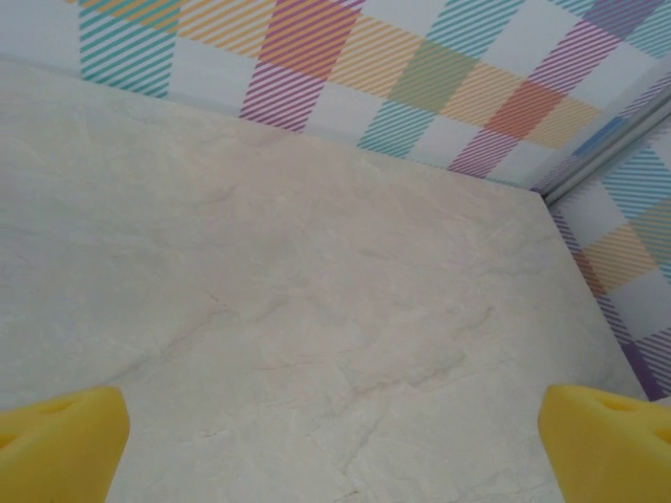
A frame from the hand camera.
Which is nearer to the camera, would you say: the spot at 50,443 or the spot at 24,339?
=> The spot at 50,443.
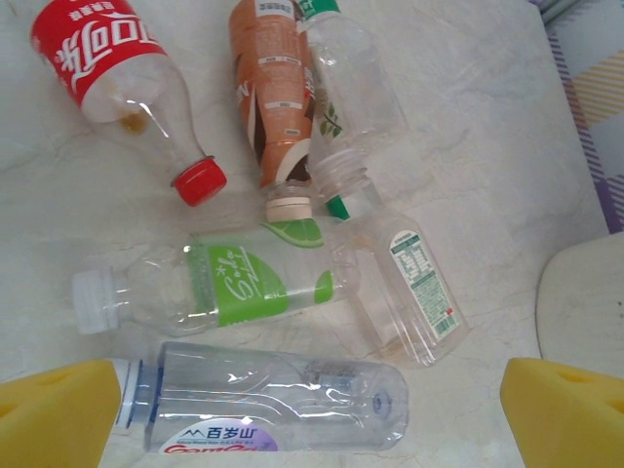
Which is nearer to the camera, would you say: the spot at 275,400 or the spot at 573,231?
=> The spot at 275,400.
